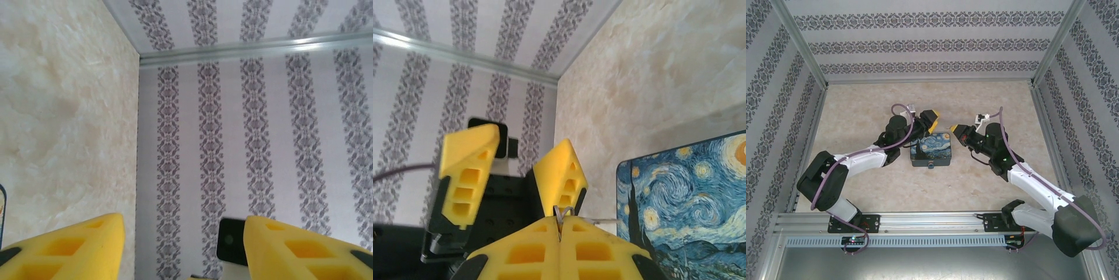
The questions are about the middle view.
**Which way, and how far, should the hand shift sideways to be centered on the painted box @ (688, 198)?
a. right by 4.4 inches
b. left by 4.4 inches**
a.

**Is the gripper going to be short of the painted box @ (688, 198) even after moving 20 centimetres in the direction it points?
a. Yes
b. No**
b.

